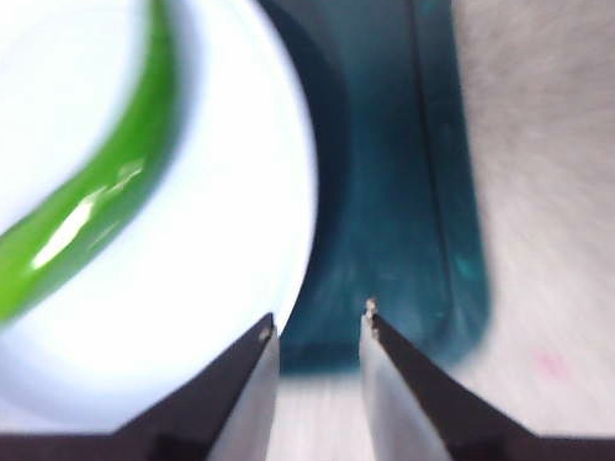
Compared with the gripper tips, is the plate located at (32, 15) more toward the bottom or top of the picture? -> top
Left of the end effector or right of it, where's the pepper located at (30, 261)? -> left
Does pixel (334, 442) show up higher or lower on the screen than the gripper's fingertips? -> lower
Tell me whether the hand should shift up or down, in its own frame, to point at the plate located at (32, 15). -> up
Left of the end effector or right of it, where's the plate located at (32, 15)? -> left
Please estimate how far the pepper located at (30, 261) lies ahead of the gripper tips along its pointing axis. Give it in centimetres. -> 8.2
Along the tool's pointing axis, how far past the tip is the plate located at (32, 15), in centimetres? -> 12.9
